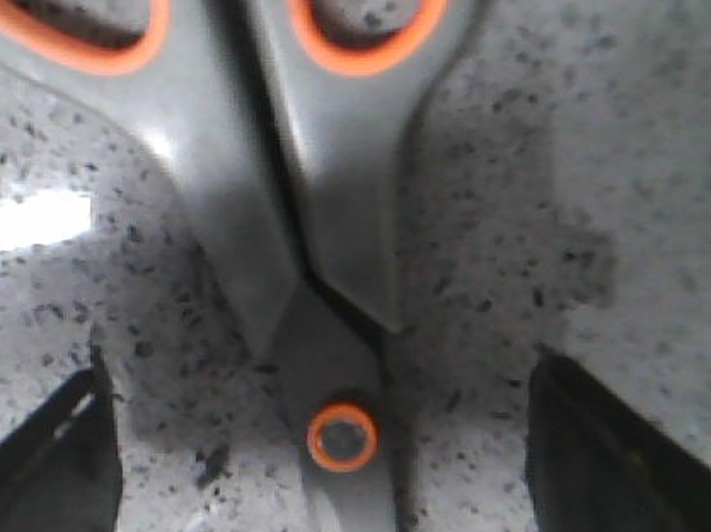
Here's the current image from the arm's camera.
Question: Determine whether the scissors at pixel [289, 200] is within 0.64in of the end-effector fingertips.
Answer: no

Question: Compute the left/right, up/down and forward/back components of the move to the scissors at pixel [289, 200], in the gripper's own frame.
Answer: 0.2in left, 1.1in up, 0.6in forward

